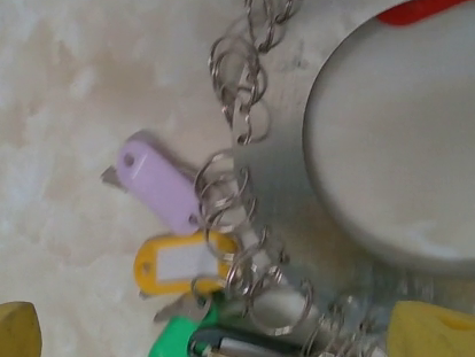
For a viewer looking at a mirror reflection of this photo, which item sits on the right-hand side, the yellow plastic tag at x=183, y=263 or the pale grey round disc? the yellow plastic tag
Assuming x increases rightward, does the pale grey round disc have a smaller x-coordinate than the image's centre pixel? no
For the purple plastic tag at x=163, y=180 to come early in a sideways sweep across the picture, which side should the sweep start on, left or right? left
